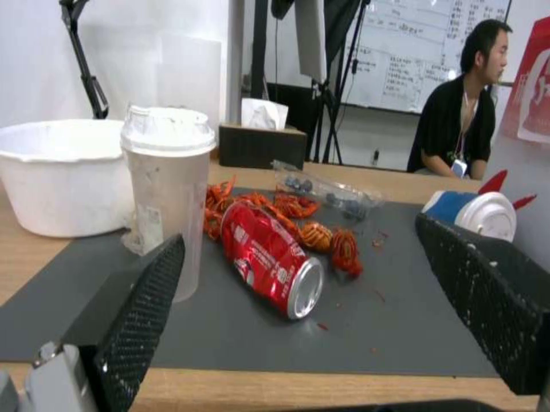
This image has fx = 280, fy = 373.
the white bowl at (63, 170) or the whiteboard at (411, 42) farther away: The whiteboard
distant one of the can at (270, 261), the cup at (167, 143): The can
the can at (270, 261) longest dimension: 143 mm
